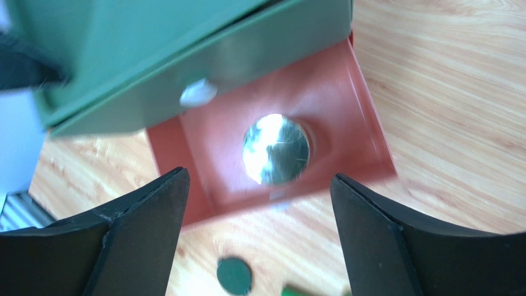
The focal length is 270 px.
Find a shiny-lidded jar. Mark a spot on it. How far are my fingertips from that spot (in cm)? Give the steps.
Where the fingertips would meet: at (258, 177), depth ≈ 14.9 cm
Shiny-lidded jar: at (276, 149), depth ≈ 20.5 cm
Ahead = object depth - fingertip depth = 20.5 - 14.9 = 5.6 cm
Right of the fingertips ≈ 1.4 cm
Down from the fingertips ≈ -1.5 cm
Total distance = sqrt(ahead^2 + right^2 + down^2) = sqrt(5.6^2 + 1.4^2 + (-1.5)^2) = 6.0 cm
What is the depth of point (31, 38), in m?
0.154
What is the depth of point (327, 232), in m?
0.315
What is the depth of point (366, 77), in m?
0.291
